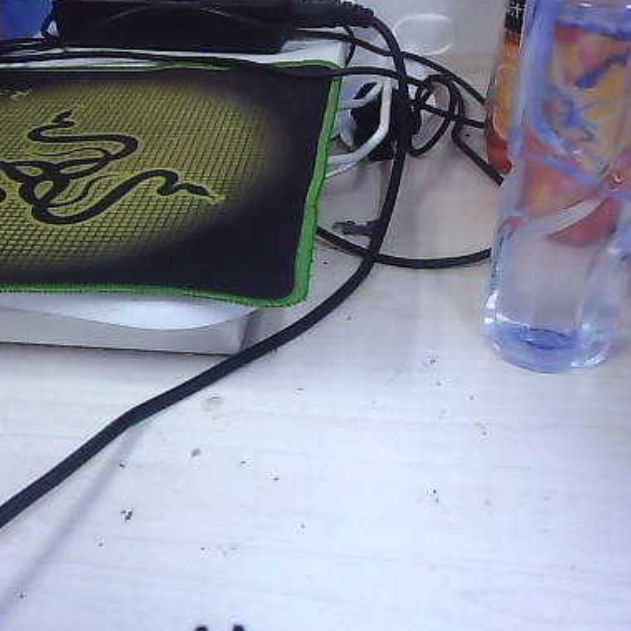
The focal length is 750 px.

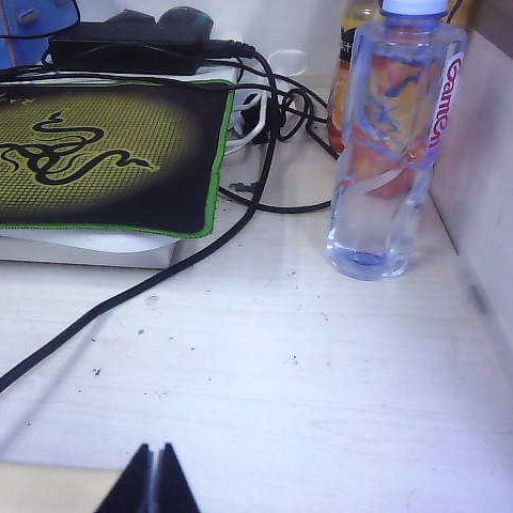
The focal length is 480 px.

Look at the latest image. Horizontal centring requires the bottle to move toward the left.
